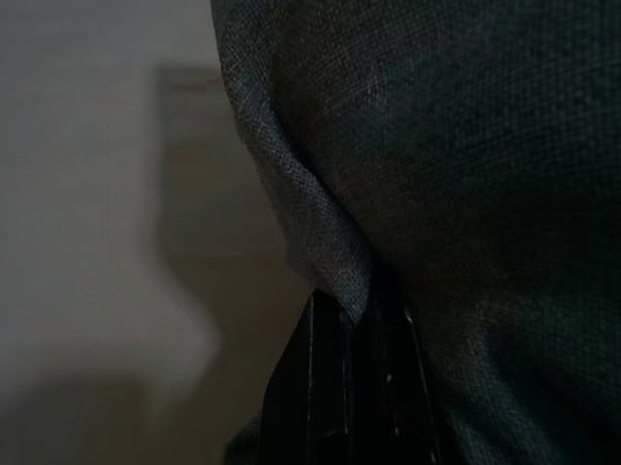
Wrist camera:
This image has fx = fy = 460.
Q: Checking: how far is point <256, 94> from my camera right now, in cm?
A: 8.2 centimetres
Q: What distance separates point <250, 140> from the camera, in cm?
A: 8.5 centimetres
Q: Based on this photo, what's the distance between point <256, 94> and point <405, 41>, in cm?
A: 2.9 centimetres
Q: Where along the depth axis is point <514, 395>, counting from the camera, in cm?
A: 6.7 centimetres
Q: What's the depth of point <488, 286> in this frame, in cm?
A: 6.9 centimetres
